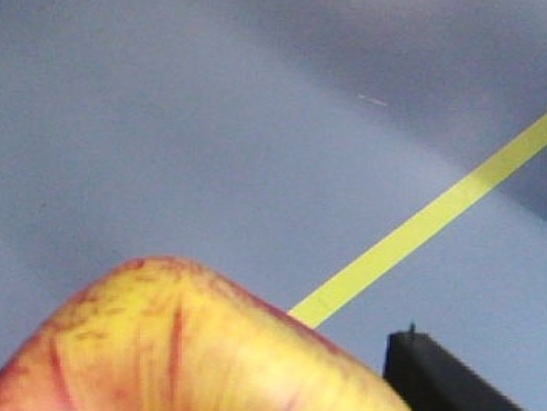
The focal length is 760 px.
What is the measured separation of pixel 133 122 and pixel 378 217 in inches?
23.18

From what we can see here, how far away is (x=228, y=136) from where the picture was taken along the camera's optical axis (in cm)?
164.8

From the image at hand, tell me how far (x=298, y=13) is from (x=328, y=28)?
10.5 cm

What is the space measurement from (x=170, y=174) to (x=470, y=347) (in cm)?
66.8

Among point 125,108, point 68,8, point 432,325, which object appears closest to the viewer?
point 432,325

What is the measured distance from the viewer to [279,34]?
1902 mm

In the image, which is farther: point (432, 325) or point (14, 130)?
point (14, 130)

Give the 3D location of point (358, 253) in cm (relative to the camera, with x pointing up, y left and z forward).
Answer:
(-8.8, -15.4, 142.7)

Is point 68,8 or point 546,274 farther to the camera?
point 68,8

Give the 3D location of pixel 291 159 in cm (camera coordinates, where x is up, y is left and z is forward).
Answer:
(9.7, -3.8, 159.5)

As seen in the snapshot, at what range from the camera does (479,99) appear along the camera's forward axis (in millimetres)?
1712

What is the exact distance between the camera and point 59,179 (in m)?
1.57

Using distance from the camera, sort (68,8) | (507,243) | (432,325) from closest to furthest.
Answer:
(432,325)
(507,243)
(68,8)

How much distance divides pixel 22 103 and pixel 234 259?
69.8 cm

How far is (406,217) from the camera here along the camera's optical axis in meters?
1.48

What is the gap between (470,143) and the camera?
1.62 m

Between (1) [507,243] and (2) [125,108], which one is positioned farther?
(2) [125,108]

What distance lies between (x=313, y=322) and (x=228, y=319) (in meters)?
1.25

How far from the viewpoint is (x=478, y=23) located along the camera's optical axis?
1.90 meters

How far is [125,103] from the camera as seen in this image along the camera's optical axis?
5.679ft

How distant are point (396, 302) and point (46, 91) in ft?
3.16

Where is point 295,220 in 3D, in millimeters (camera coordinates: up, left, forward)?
(-30, -41, 1484)

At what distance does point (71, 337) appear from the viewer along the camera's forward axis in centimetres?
9.3
